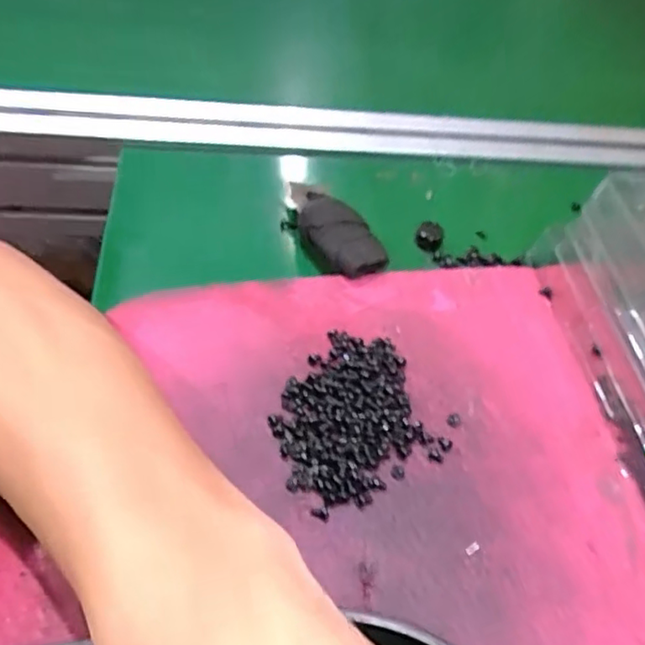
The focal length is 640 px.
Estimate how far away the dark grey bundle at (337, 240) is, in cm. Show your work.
Edges: (308, 192), (371, 273)
Real span ≈ 5.0 cm
Span in pixels = sqrt((371 - 308)^2 + (273 - 192)^2) = 103 px
Distance from the camera = focal length * real span / span in pixels = 640 * 5.0 / 103 = 31.1 cm
